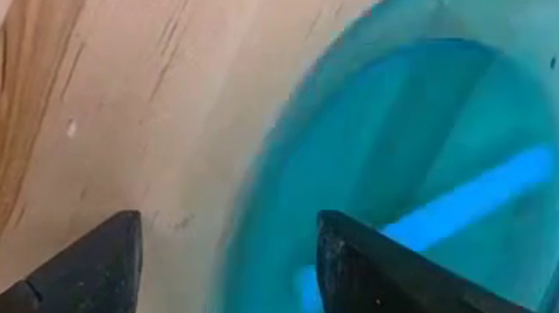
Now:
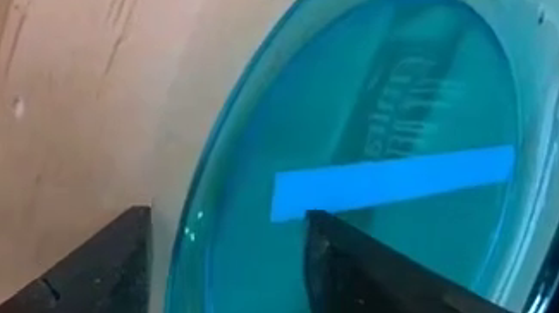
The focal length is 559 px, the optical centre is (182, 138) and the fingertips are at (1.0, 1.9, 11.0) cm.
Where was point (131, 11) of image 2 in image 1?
[178, 44]
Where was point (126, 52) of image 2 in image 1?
[170, 81]
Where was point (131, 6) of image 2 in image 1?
[178, 40]
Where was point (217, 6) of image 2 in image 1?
[256, 43]
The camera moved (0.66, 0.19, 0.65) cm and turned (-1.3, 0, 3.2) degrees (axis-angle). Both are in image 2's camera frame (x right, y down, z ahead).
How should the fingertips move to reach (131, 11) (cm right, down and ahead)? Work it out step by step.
Same point in image 1: (178, 44)
Lens distortion: small
With the camera's turn undone = (178, 44) rotated by (1.3, 0, -3.2) degrees = (172, 31)
Shift in x = 172 − 131 = 41 px
Pixels from centre = 172 − 182 = -10 px
Depth = (focal length × move right − pixels from centre × move ahead) ÷ shift = (559 × 0.66 − (-10) × 0.65) ÷ 41 = (368.94 − (-6.5)) ÷ 41 = 375.44 ÷ 41 = 9.2 cm
Right of the camera = (x − centre x) × depth ÷ focal length = (131 − 182) × 9.2 ÷ 559 = -0.8 cm
Down from the camera = (y − centre y) × depth ÷ focal length = (11 − 138) × 9.2 ÷ 559 = -2.1 cm
From the fingertips = (right, down, depth) − fingertips = (-0.8, -2.1, 9.2) − (1.0, 1.9, 11.0) = (-1.8, -4.0, -1.8) cm
Between the fingers? no
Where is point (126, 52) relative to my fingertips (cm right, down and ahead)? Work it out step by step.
Same point in image 1: (170, 81)
Lens distortion: small
With the camera's turn undone = (170, 81) rotated by (1.3, 0, -3.2) degrees = (166, 69)
Shift in x = 166 − 126 = 40 px
Pixels from centre = 166 − 182 = -16 px
Depth = (focal length × move right − pixels from centre × move ahead) ÷ shift = (559 × 0.66 − (-16) × 0.65) ÷ 40 = (368.94 − (-10.4)) ÷ 40 = 379.34 ÷ 40 = 9.5 cm
Right of the camera = (x − centre x) × depth ÷ focal length = (126 − 182) × 9.5 ÷ 559 = -1.0 cm
Down from the camera = (y − centre y) × depth ÷ focal length = (52 − 138) × 9.5 ÷ 559 = -1.5 cm
From the fingertips = (right, down, depth) − fingertips = (-1.0, -1.5, 9.5) − (1.0, 1.9, 11.0) = (-2.0, -3.4, -1.5) cm
Between the fingers? no
